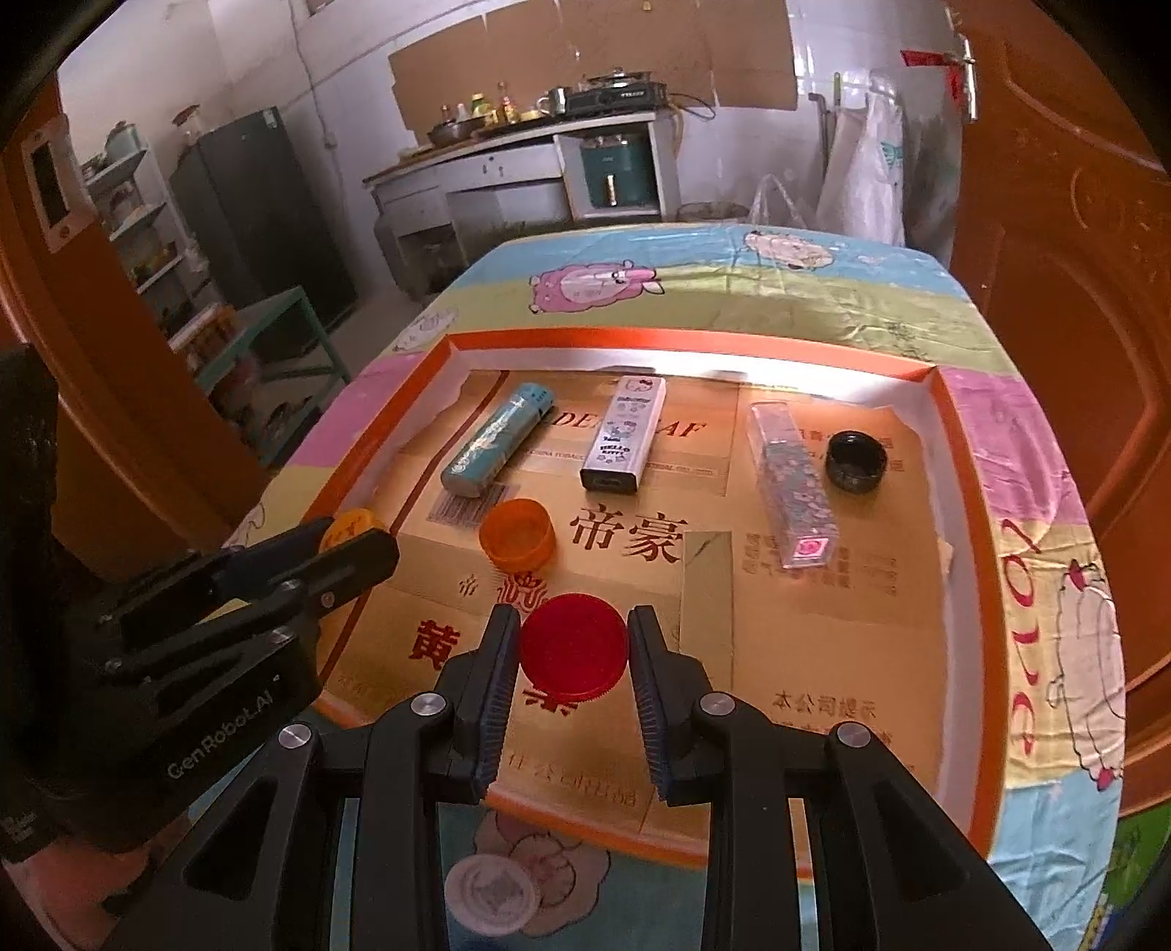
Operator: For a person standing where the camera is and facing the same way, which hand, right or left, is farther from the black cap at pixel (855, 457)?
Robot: left
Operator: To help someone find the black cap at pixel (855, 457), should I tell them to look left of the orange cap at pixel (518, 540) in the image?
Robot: no
